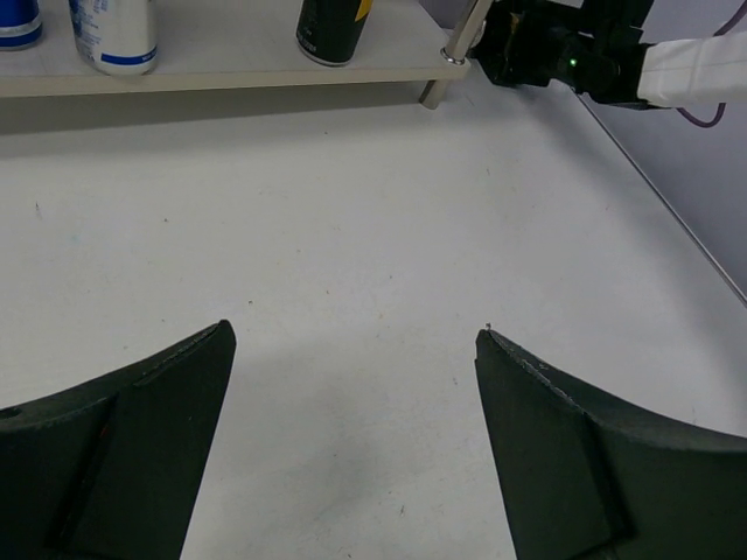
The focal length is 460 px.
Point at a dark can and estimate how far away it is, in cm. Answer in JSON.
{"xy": [330, 23], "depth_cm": 38.6}
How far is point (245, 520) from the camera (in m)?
0.267
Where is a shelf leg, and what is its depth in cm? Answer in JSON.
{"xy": [465, 28], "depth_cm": 48.6}
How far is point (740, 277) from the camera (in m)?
0.646
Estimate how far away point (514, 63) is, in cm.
61.8
